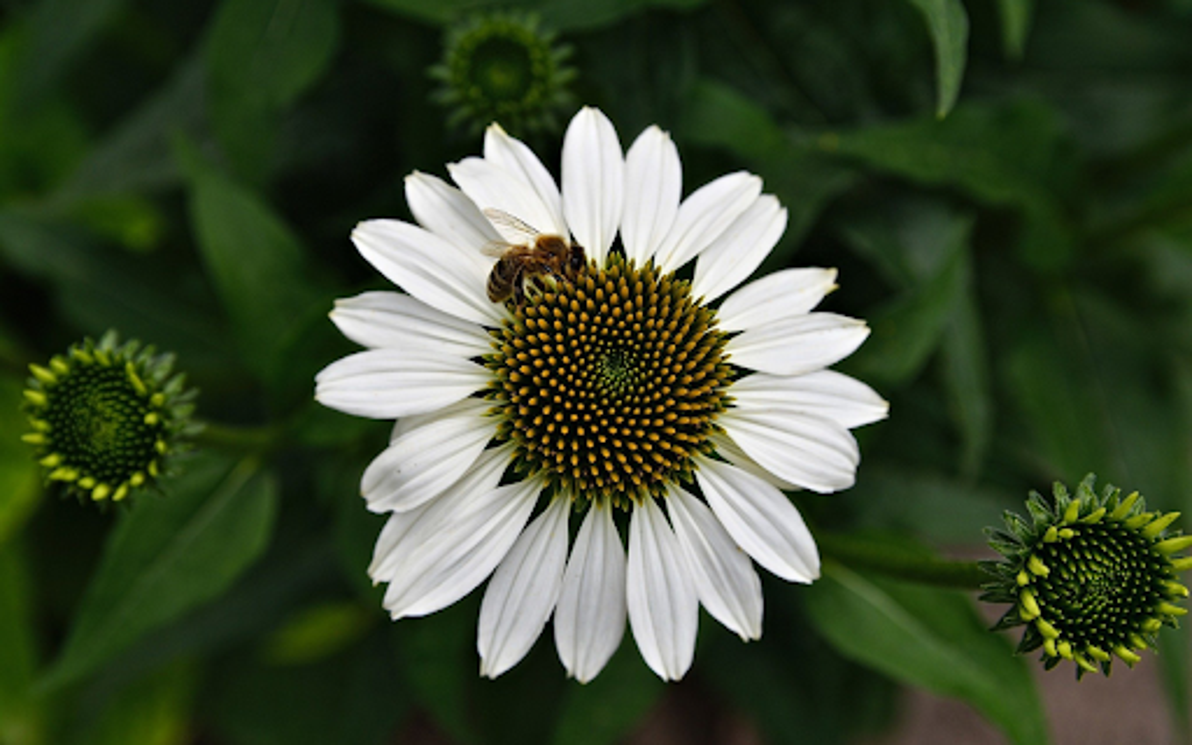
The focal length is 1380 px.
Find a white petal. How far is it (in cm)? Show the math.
Position in the image: (660, 594)
Edges: (646, 499), (673, 678)
Apparent size = √((673 − 646)² + (678 − 499)²) = 181 px
True size ≈ 2.3 cm
Depth = focal length × true size / apparent size = 1380 × 2.3 / 181 = 17.5 cm
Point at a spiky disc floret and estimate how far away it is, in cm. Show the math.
Position in the image: (611, 382)
Edges: (534, 471), (690, 285)
Apparent size = √((690 − 534)² + (471 − 285)²) = 243 px
True size ≈ 3.3 cm
Depth = focal length × true size / apparent size = 1380 × 3.3 / 243 = 18.7 cm
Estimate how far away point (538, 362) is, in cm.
18.4
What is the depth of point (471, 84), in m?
0.20
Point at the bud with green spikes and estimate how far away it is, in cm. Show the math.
Position in the image: (108, 417)
Edges: (29, 443), (192, 389)
Apparent size = √((192 − 29)² + (443 − 389)²) = 172 px
True size ≈ 2.3 cm
Depth = focal length × true size / apparent size = 1380 × 2.3 / 172 = 18.5 cm
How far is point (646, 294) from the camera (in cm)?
19.0
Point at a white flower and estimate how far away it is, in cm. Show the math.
Position in the image: (597, 403)
Edges: (499, 129), (680, 673)
Apparent size = √((680 − 499)² + (673 − 129)²) = 573 px
True size ≈ 7.6 cm
Depth = focal length × true size / apparent size = 1380 × 7.6 / 573 = 18.3 cm
